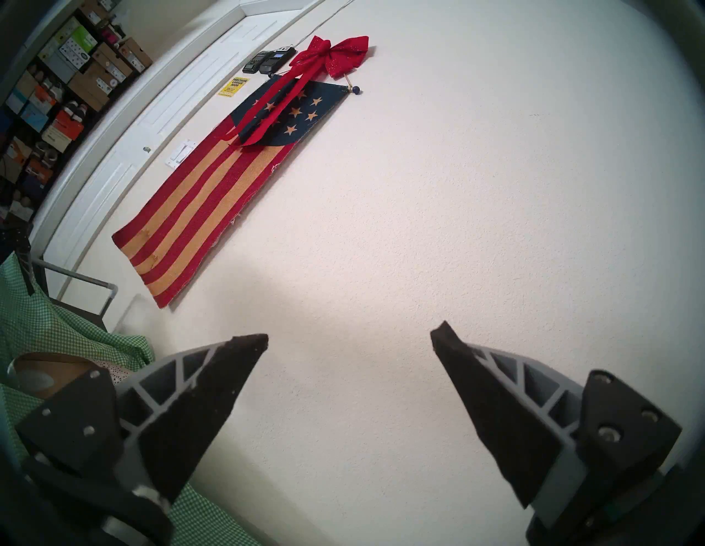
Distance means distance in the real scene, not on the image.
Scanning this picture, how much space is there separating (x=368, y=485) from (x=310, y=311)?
0.930ft

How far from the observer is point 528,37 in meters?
0.599

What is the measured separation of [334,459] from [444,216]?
43.6 cm

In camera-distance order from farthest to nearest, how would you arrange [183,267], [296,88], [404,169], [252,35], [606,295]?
[252,35]
[296,88]
[183,267]
[404,169]
[606,295]

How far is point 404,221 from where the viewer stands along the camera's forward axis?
0.488m

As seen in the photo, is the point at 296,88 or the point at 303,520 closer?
the point at 303,520

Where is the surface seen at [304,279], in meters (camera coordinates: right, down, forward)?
(-0.083, 0.023, 0.502)

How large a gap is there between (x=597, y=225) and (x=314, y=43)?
0.928m

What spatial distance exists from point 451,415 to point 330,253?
0.334 metres

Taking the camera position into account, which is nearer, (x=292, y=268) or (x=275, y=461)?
(x=275, y=461)

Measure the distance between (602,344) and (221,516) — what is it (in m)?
0.623

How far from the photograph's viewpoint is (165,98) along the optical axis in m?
1.281

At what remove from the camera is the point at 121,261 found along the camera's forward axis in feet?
2.283

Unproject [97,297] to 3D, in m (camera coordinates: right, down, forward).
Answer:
(-0.745, 0.090, 0.678)

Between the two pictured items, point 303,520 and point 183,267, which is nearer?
point 303,520

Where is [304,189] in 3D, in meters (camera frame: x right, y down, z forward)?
(-0.098, -0.172, 0.586)

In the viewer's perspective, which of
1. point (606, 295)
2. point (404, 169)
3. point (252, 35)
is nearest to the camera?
point (606, 295)

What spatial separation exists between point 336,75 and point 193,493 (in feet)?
3.234

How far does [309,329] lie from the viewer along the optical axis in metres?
0.462

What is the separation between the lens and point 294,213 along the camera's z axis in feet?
1.866

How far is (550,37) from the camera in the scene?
0.582 metres

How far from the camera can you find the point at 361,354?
0.421m

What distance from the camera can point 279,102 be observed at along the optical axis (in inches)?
27.92
